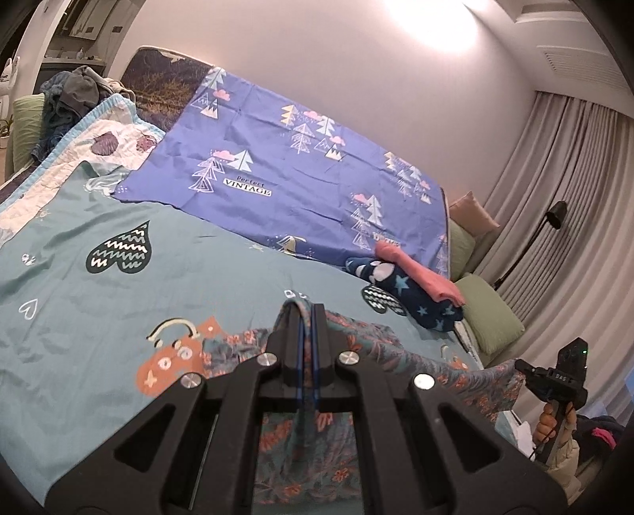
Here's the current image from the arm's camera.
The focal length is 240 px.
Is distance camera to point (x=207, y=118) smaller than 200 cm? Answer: yes
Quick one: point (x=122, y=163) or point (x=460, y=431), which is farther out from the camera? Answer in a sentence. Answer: I'd go with point (x=122, y=163).
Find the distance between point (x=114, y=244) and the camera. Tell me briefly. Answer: Roughly 37.5 cm from the viewpoint.
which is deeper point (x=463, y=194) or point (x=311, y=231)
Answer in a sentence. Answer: It's point (x=463, y=194).
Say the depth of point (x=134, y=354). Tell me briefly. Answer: Looks like 24.0 cm.
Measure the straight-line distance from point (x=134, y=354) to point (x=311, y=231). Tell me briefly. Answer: About 61.7 cm.
